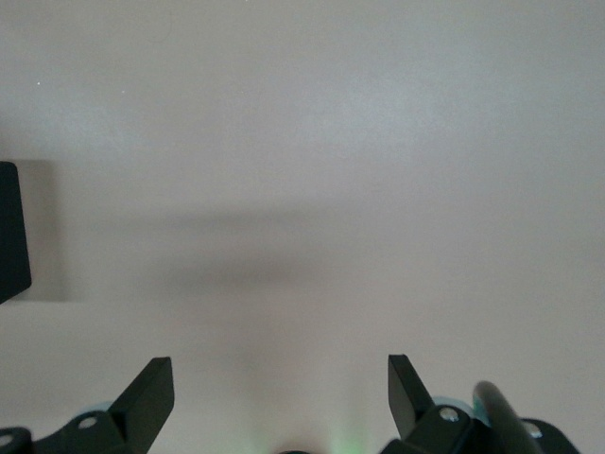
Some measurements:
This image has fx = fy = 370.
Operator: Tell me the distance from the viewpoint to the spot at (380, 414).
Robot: About 674 millimeters.
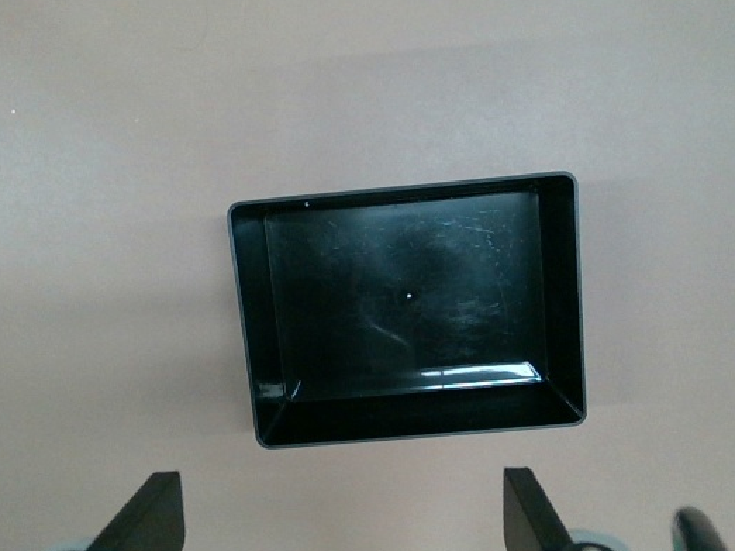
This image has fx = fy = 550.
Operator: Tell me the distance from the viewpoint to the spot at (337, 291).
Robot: About 618 millimeters.
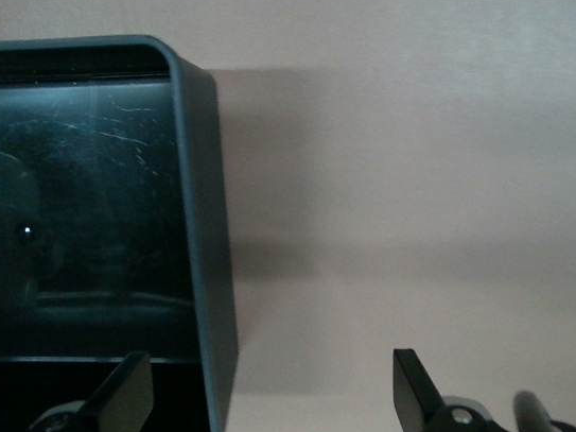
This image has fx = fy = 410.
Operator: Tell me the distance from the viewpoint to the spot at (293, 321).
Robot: About 319 millimeters.
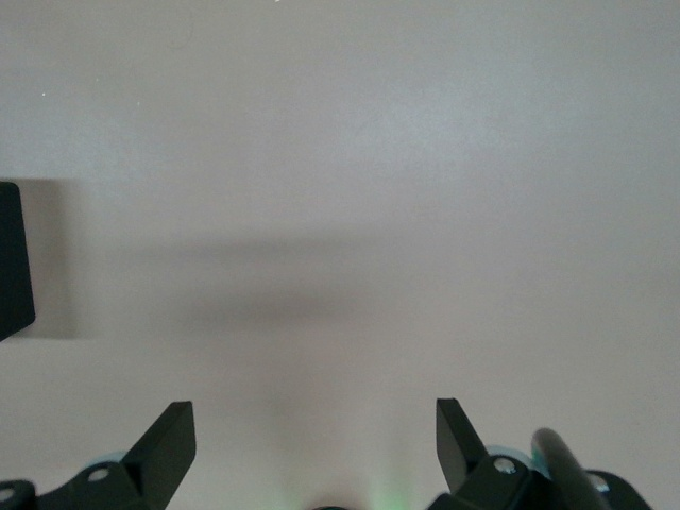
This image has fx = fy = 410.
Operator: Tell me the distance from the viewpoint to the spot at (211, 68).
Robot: About 573 millimeters.
